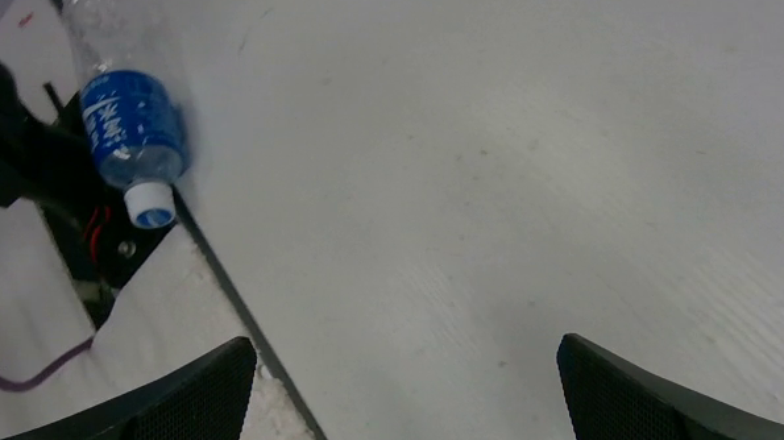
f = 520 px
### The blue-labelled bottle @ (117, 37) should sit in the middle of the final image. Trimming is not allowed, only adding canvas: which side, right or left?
left

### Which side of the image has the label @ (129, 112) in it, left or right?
left

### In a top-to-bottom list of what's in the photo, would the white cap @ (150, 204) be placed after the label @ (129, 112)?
yes

